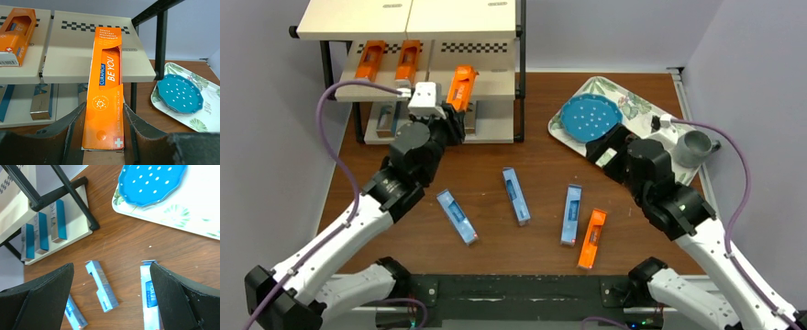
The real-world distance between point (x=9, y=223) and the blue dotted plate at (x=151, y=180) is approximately 0.403 meters.
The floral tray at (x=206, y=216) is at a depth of 0.305 meters.
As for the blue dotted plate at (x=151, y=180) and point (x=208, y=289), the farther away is the blue dotted plate at (x=151, y=180).
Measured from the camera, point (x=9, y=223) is 0.354 meters away.
